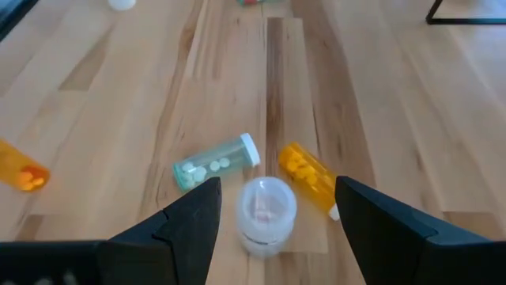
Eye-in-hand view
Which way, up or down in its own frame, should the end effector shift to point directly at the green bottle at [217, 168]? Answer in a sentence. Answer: In gripper coordinates, pointing straight at the green bottle at [217, 168] requires the gripper to move down.
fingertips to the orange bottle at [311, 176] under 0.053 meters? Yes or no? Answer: No.
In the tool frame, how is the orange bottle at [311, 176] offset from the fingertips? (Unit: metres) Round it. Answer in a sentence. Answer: The TCP reaches the orange bottle at [311, 176] after a tool-frame translation of 0.03 meters to the right, 0.04 meters down and 0.08 meters forward.
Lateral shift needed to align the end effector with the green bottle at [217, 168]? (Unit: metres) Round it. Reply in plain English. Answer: 0.04 meters to the left to line up with the green bottle at [217, 168].
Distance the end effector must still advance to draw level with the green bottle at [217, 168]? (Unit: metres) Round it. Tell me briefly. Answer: 0.08 meters or so.
